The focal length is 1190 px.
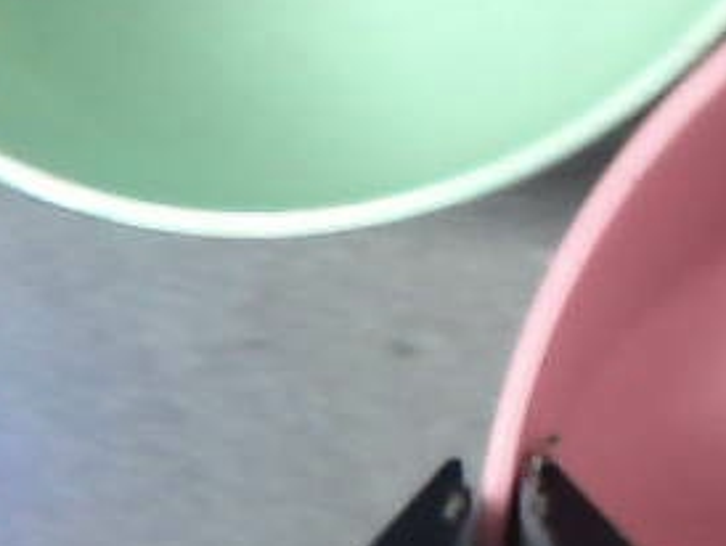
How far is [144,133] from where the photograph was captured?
0.168 meters

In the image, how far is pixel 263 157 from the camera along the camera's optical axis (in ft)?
0.546

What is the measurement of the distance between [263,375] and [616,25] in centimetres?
9.0

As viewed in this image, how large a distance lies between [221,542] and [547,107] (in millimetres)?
105

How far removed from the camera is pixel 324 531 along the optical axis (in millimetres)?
217

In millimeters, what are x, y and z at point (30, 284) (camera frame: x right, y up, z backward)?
(-60, -2, -226)

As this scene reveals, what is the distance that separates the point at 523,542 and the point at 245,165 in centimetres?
7.2

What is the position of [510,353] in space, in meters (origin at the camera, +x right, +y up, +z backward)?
(0.026, -0.014, -0.210)

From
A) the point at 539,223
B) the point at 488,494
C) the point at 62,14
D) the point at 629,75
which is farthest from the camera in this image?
the point at 539,223

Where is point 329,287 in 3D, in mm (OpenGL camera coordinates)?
(-6, -3, -216)

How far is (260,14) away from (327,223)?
74 millimetres

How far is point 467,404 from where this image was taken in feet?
0.693

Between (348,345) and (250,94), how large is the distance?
0.169ft

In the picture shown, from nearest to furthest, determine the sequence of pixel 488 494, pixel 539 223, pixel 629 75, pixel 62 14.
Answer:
1. pixel 488 494
2. pixel 629 75
3. pixel 62 14
4. pixel 539 223

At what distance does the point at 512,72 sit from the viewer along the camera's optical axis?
0.180 meters

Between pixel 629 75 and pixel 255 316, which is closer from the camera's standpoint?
pixel 629 75

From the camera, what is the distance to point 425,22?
19.9cm

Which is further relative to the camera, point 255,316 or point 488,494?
point 255,316

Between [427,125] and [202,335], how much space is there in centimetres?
6.9

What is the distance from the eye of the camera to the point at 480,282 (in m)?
0.210

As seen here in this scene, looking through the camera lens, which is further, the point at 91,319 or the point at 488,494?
the point at 91,319

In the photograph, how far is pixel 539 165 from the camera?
0.444 feet

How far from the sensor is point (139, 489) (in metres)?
0.223
